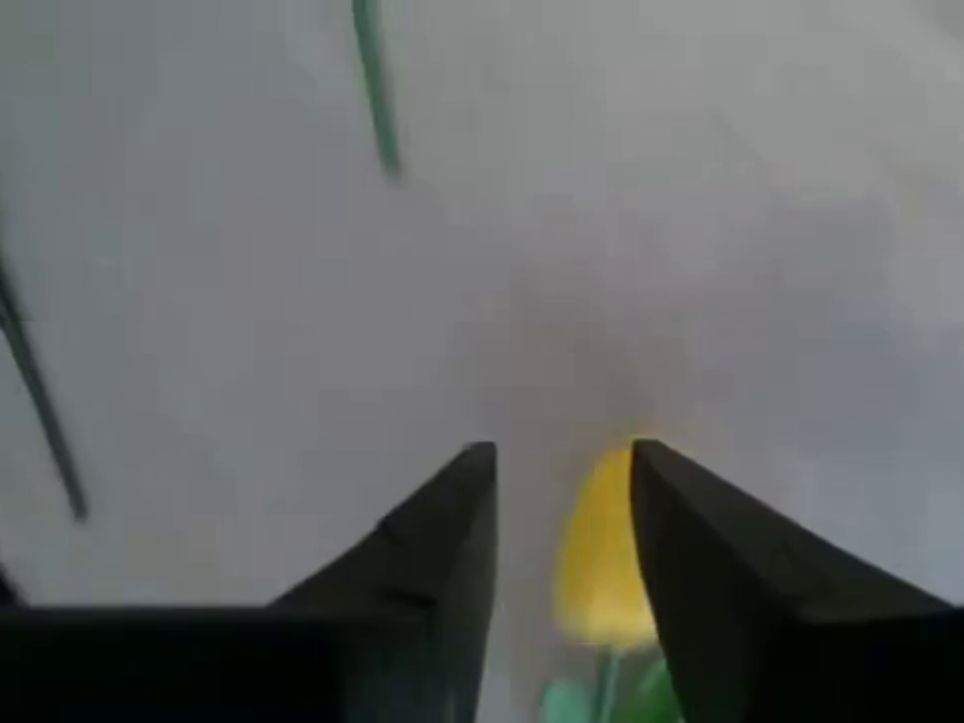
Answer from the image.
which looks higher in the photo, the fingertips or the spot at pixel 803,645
The fingertips.
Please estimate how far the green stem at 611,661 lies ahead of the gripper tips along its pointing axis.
Roughly 57 mm.
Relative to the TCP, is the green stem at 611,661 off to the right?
yep
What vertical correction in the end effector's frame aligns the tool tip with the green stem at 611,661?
101 mm down.
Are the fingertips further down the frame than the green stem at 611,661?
Nope.
